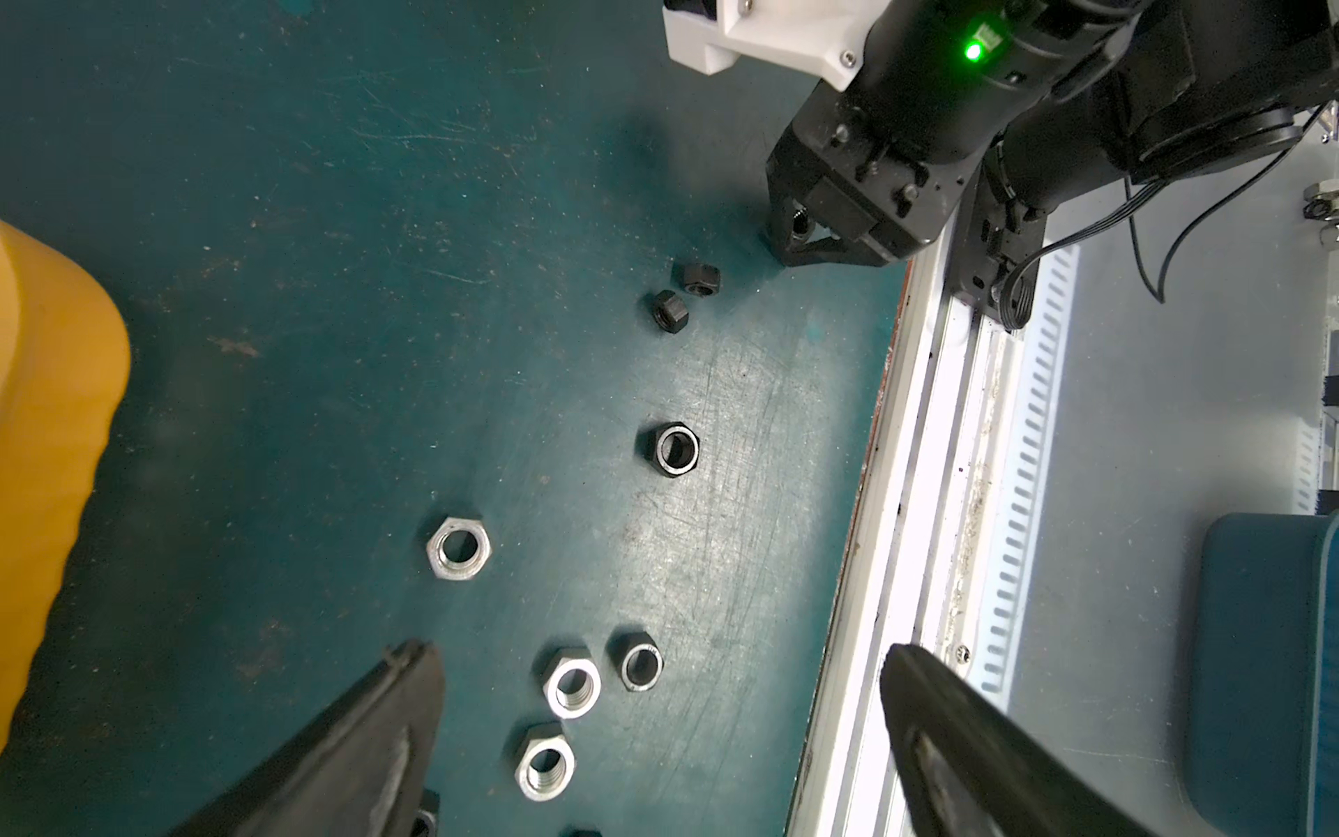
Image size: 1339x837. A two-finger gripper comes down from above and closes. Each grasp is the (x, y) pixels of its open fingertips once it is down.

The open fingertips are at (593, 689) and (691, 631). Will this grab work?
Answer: No

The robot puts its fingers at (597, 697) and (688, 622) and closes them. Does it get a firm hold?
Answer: No

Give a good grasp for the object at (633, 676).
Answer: [[621, 724], [654, 591]]

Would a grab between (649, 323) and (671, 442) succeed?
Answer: No

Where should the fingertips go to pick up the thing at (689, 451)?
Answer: [[667, 502], [674, 401]]

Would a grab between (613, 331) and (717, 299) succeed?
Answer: No

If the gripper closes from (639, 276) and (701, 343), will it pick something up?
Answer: Yes

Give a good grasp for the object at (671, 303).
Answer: [[636, 260], [697, 368]]

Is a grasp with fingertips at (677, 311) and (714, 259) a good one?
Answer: No

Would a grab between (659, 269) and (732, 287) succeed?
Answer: Yes

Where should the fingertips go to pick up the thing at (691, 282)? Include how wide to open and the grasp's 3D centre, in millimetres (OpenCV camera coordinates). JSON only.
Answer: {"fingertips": [[669, 264], [723, 304]], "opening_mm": 35, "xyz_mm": [18, -58, 244]}

